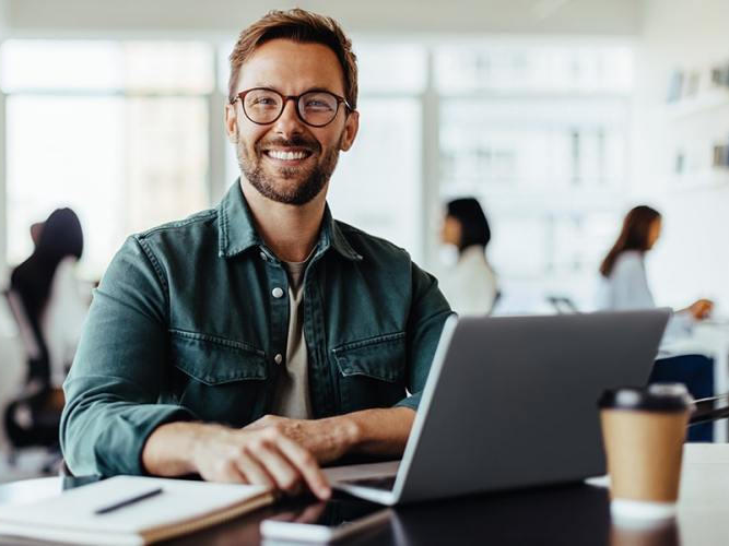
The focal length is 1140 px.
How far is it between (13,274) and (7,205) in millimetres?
2131

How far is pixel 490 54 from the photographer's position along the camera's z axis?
7445 mm

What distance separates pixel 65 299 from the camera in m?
5.24

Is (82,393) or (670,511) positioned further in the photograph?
(82,393)

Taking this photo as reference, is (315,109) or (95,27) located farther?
(95,27)

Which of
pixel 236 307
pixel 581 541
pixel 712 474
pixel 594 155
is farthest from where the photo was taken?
pixel 594 155

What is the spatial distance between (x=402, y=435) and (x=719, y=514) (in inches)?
17.5

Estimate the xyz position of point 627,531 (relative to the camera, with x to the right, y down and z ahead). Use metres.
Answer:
(0.22, 0.21, 0.95)

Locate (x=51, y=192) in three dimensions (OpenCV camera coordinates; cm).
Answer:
(-201, -52, 720)

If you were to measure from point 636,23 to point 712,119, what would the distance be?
1256 mm

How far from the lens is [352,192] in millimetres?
7592

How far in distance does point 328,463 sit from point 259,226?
526 millimetres

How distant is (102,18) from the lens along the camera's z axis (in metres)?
6.88

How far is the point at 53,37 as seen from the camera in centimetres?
693

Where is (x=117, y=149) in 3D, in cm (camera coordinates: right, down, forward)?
(-160, -80, 727)

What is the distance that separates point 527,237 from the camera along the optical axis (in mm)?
7592

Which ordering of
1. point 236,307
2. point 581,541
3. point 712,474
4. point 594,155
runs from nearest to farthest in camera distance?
point 581,541
point 712,474
point 236,307
point 594,155

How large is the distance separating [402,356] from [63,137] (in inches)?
233

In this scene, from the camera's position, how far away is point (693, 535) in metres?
0.94

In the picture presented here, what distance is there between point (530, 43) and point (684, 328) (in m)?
2.72

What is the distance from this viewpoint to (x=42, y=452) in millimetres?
6203

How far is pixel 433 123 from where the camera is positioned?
7.49 metres

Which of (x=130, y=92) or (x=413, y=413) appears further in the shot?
(x=130, y=92)
